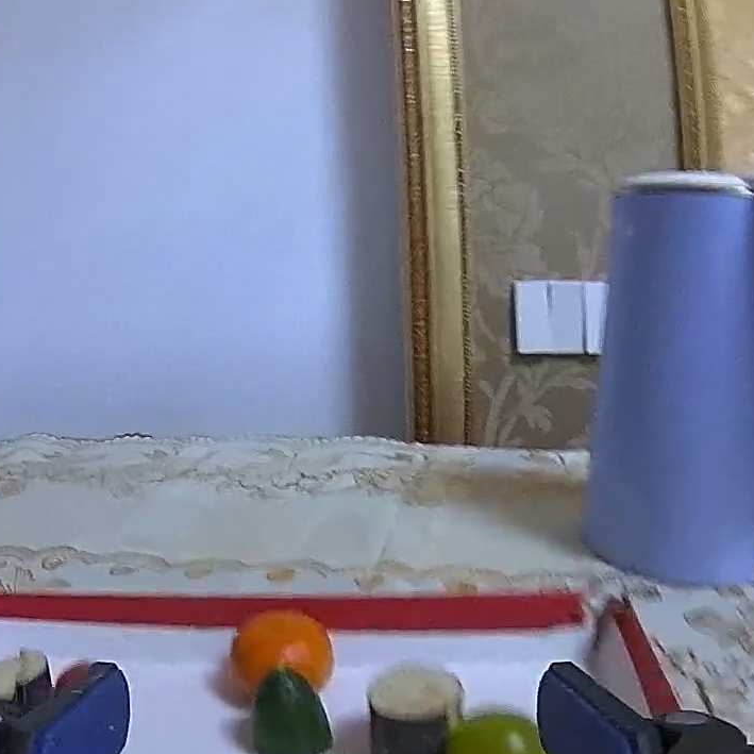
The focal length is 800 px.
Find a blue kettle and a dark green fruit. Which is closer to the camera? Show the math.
Blue kettle: at (713, 432), depth ≈ 40.2 cm
Dark green fruit: at (292, 730), depth ≈ 28.6 cm
Depths: 28.6 < 40.2
Closer to the camera: dark green fruit
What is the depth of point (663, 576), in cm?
43.2
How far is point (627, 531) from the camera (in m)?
0.45
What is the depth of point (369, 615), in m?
0.36
